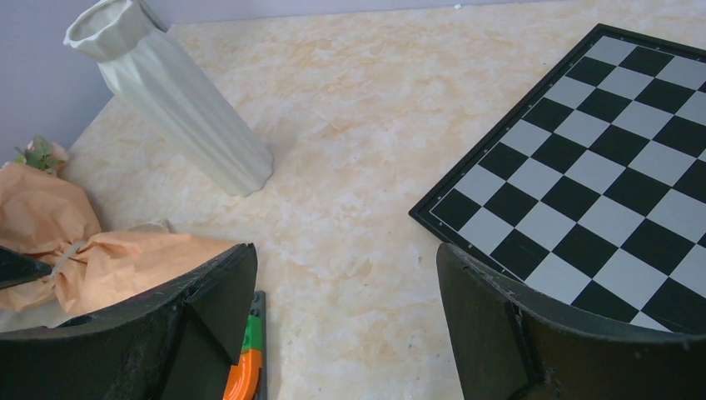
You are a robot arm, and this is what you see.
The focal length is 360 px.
How much left-right adjustment before the fingers are lined up with the white ribbed vase? Spell it out.

Seven inches left.

Determine if the end effector, advanced 12 inches along its pointing direction, would still be short of the chessboard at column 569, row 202.

No.

how much further does the gripper need to advance to be level with the white ribbed vase
Spell it out.

Nine inches.

Does the chessboard lie on the left-hand or right-hand side of the gripper?

Right.

